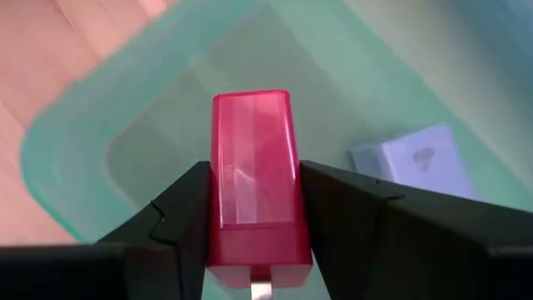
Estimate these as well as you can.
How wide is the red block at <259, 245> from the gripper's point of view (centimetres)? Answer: 2.4 centimetres
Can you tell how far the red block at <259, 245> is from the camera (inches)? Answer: 3.3 inches
